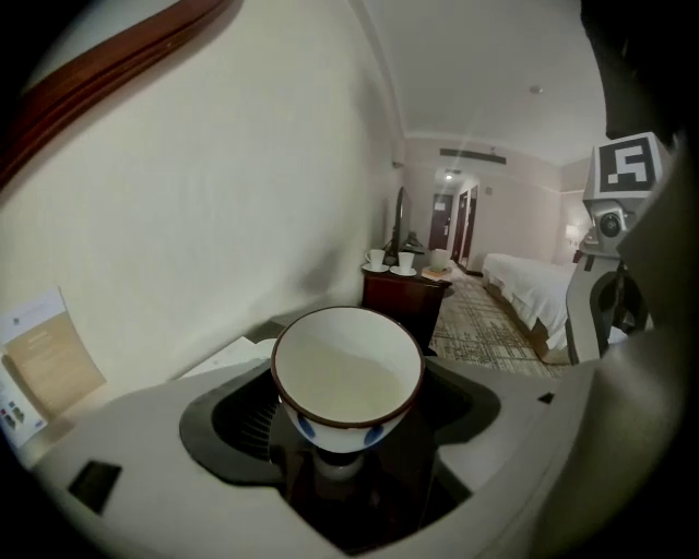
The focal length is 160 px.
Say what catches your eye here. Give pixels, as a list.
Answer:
- white cup [347,376]

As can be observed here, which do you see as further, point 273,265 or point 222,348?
point 273,265

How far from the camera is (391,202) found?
169.6 cm

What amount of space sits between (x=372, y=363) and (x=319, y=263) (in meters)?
0.427

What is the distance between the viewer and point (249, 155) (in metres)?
0.224

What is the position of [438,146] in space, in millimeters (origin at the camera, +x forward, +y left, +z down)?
(2549, -1820, -2584)

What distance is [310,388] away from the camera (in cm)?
7.7

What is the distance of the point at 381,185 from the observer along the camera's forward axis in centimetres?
116.9

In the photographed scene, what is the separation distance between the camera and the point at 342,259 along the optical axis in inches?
26.18

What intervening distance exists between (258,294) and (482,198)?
4021 millimetres

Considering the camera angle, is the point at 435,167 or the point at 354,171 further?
the point at 435,167

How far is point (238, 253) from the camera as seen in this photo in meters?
0.247

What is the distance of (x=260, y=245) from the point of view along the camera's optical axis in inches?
11.36

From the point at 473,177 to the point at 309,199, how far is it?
3920mm

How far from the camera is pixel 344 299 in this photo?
74.6 cm

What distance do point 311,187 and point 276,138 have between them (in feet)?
0.516

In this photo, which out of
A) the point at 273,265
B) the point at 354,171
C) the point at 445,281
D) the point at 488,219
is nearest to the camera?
the point at 273,265

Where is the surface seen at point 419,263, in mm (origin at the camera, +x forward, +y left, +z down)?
(995, -459, -76)
